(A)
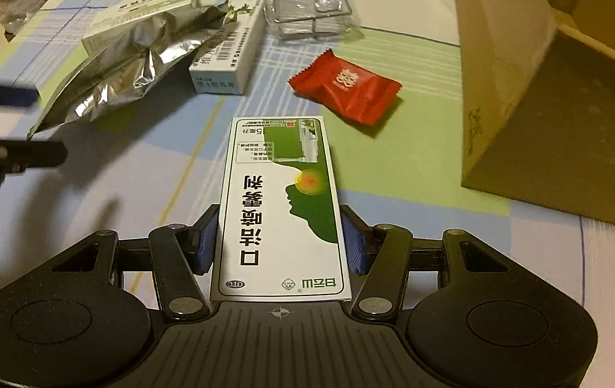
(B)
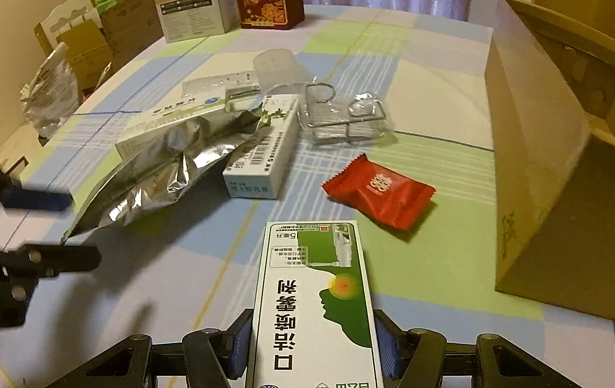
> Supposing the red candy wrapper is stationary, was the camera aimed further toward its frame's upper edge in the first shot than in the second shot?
no
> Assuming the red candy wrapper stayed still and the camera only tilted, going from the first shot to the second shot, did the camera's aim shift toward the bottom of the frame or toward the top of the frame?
toward the top of the frame
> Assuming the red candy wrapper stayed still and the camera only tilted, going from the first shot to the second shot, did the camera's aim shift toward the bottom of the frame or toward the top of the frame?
toward the top of the frame
